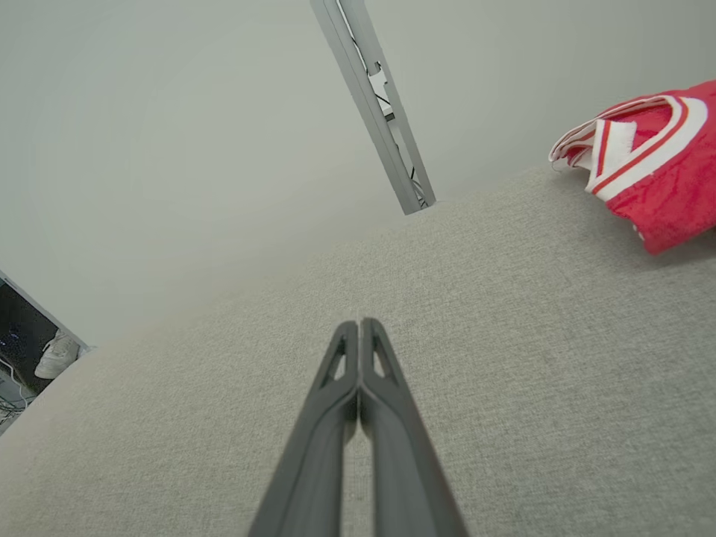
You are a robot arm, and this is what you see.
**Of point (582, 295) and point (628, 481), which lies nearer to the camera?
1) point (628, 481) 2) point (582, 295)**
1

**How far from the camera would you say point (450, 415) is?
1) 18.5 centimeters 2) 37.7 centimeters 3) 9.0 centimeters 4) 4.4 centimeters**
1

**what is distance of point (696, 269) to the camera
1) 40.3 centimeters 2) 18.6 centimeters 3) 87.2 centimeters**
2

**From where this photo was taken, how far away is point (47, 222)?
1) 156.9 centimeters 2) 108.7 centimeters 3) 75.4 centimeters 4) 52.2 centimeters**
3

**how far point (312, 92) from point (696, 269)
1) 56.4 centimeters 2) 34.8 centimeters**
1

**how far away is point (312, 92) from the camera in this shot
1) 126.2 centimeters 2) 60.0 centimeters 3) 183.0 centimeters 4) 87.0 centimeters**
2

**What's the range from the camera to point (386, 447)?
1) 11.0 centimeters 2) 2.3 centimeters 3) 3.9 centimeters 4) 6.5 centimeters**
4

